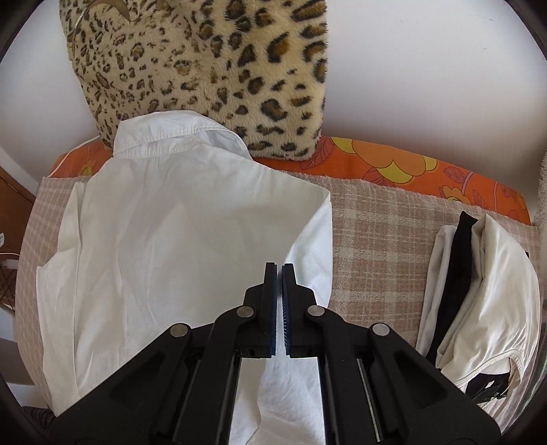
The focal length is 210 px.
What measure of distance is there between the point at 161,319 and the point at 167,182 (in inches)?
5.34

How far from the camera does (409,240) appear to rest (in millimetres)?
183

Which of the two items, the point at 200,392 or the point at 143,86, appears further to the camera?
the point at 143,86

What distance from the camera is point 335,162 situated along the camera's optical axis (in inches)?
9.16

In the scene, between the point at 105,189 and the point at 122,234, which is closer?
the point at 122,234

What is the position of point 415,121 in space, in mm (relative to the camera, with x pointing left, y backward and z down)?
(-209, -238, -144)

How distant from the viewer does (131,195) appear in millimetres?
200

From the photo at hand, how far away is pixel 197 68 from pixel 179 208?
14.6cm

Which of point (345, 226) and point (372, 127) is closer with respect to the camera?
point (345, 226)

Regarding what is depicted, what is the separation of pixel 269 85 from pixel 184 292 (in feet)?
0.645

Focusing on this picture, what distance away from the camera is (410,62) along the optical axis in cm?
16.6

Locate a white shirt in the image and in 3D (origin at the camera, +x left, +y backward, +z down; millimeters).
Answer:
[178,240], at (89, -179, 20)

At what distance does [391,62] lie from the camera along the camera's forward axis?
0.175 m

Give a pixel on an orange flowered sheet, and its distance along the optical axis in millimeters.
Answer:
(393, 168), 227 millimeters

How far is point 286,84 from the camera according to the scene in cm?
15.8

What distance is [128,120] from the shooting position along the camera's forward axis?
7.18 inches

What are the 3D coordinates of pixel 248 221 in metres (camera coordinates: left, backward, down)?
(0.022, -0.178, 0.003)

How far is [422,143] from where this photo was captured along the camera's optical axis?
0.263 meters

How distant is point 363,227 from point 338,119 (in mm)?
171

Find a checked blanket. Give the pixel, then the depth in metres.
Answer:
[379,240], 0.186 metres

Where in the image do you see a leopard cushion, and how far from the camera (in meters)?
(212, 68), 0.162 meters
